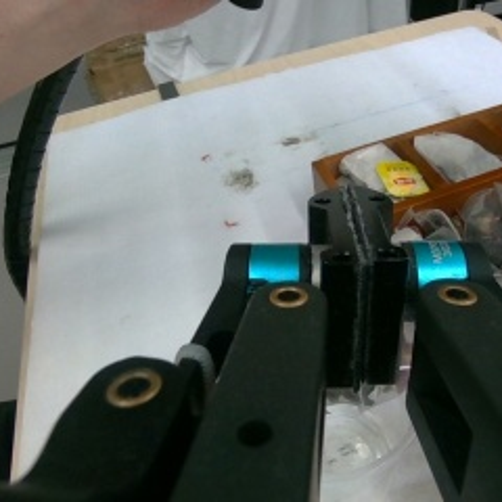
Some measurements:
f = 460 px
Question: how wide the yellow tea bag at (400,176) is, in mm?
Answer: 26 millimetres

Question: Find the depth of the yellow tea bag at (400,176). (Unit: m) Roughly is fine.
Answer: 0.29 metres

